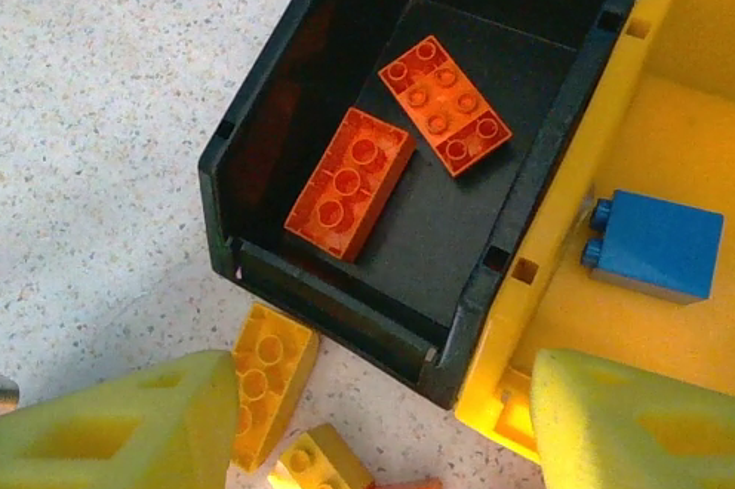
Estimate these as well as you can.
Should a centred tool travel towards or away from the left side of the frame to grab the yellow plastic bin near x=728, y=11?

away from

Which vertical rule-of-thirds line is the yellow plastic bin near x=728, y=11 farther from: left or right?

left

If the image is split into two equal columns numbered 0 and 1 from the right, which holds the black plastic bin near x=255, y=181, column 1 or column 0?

column 1

